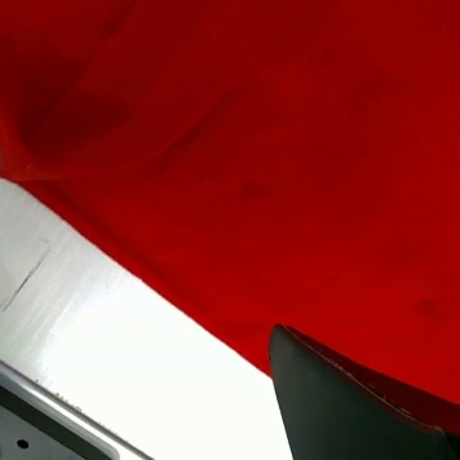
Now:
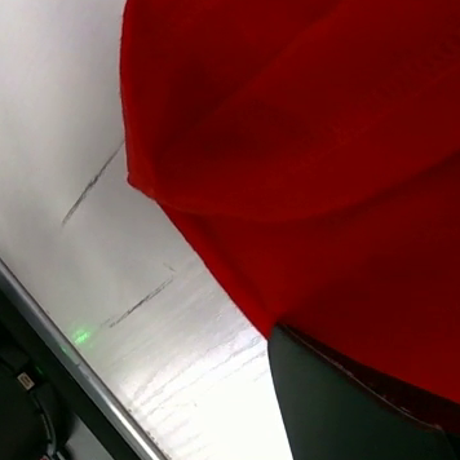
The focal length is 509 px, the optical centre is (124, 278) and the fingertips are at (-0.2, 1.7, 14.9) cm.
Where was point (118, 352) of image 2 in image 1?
[15, 331]
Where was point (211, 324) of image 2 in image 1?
[88, 277]
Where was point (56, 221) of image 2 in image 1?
out of view
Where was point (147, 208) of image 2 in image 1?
[18, 196]
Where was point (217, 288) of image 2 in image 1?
[86, 244]
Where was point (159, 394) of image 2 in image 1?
[59, 355]
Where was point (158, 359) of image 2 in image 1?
[51, 324]
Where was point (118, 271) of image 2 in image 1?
[1, 259]
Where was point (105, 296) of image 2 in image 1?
out of view
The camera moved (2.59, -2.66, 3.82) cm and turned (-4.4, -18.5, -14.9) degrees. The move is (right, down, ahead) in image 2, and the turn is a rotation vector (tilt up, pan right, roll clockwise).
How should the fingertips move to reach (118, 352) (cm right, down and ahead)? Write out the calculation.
Match in image 1: (15, 331)
Lens distortion: small
Without the rotation = (15, 331) rotated by (4.4, 18.5, 14.9) degrees = (175, 283)
Disparity in y = 283 - 352 = -69 px
Pixels from centre = 283 - 278 = 5 px
Depth = (focal length * move down - pixels from centre * move ahead) / disparity = (509 * (-2.66) - 5 * 3.82) / (-69) = (-1353.94 - 19.1) / (-69) = -1373.04 / (-69) = 19.9 cm
Right of the camera = (x - centre x) * depth / focal length = (118 - 124) * 19.9 / 509 = -0.2 cm
Down from the camera = (y - centre y) * depth / focal length = (352 - 278) * 19.9 / 509 = 2.9 cm
From the fingertips = (right, down, depth) - fingertips = (-0.2, 2.9, 19.9) - (-0.2, 1.7, 14.9) = (0.0, 1.2, 5.0) cm
Between the fingers? no
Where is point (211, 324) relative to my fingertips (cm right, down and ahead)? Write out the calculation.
Match in image 1: (88, 277)
Lens distortion: small
Without the rotation = (88, 277) rotated by (4.4, 18.5, 14.9) degrees = (260, 250)
Disparity in y = 250 - 324 = -74 px
Pixels from centre = 250 - 278 = -28 px
Depth = (focal length * move down - pixels from centre * move ahead) / disparity = (509 * (-2.66) - (-28) * 3.82) / (-74) = (-1353.94 - (-106.96)) / (-74) = -1246.98 / (-74) = 16.9 cm
Right of the camera = (x - centre x) * depth / focal length = (211 - 124) * 16.9 / 509 = 2.9 cm
Down from the camera = (y - centre y) * depth / focal length = (324 - 278) * 16.9 / 509 = 1.5 cm
From the fingertips = (right, down, depth) - fingertips = (2.9, 1.5, 16.9) - (-0.2, 1.7, 14.9) = (3.1, -0.2, 2.0) cm
Between the fingers? maybe
